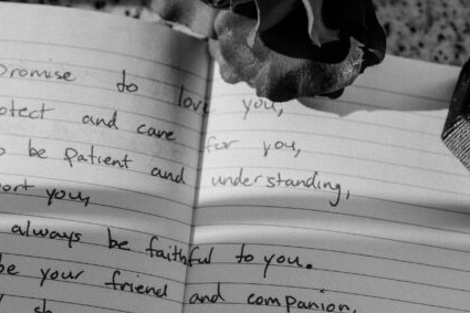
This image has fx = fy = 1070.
Input: The rose petal @ (278, 65) — depth? Measure in millimeters.
Output: 290 mm
Input: Give the 3D distance separating the open notebook @ (192, 260) and the lined notebook page @ (39, 222). Measure in millimeters.
Output: 46 mm
